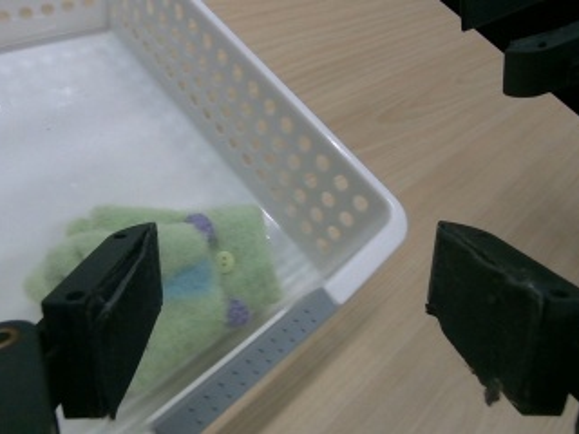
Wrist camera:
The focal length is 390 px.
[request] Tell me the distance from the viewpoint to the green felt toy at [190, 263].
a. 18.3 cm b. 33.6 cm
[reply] a
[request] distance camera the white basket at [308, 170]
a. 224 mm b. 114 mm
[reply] a
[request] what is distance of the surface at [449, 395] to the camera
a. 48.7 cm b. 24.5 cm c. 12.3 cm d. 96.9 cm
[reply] b
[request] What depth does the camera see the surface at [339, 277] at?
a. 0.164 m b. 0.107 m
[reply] a
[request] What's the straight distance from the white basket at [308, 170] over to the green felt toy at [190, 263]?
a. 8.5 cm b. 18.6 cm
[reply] a
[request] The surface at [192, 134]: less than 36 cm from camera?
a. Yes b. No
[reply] a
